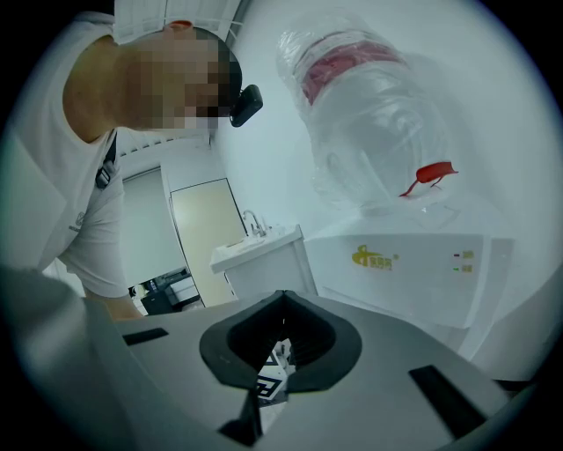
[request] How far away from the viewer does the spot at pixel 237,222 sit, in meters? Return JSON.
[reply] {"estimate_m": 1.80}
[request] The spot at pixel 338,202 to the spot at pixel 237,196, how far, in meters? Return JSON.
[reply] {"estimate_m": 1.60}
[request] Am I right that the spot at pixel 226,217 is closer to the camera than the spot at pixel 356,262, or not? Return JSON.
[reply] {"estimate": false}
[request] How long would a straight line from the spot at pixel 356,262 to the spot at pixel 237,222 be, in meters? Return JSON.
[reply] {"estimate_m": 1.79}
